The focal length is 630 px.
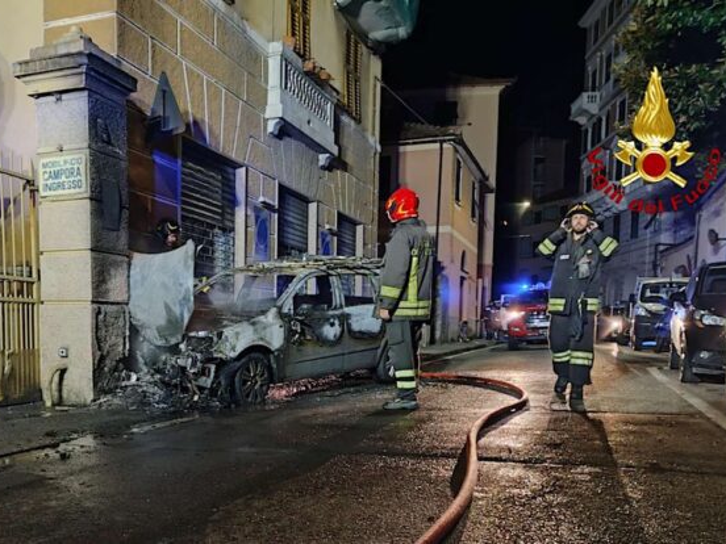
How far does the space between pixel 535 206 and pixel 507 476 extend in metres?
45.5

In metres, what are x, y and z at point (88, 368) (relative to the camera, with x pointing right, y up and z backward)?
(-2.79, -0.98, -6.27)

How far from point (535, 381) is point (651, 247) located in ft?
82.8

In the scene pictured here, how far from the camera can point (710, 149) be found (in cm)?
1379

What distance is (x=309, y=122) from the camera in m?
11.8

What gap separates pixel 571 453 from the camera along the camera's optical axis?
419 cm

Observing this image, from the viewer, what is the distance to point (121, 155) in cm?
678

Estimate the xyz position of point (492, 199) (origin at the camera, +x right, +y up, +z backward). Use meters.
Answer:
(6.95, 3.93, -33.93)

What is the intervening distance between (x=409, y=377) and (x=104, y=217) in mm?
3567

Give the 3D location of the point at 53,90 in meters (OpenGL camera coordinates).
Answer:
(-3.18, 1.87, -6.32)

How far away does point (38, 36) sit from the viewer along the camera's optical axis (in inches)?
296

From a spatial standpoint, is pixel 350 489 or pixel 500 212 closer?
pixel 350 489

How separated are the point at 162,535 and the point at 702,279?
8516mm

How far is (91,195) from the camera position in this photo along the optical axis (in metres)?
6.30

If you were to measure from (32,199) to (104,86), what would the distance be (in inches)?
57.3

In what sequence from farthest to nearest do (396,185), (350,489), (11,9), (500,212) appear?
(500,212), (396,185), (11,9), (350,489)

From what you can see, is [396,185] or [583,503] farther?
[396,185]

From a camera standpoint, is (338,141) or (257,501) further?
(338,141)

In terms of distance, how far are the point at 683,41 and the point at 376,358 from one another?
934 cm

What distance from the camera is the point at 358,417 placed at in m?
5.68

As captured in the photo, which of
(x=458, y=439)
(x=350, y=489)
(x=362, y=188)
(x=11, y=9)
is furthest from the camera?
(x=362, y=188)

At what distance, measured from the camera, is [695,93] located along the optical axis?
39.6ft

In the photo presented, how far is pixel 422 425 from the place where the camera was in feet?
17.1
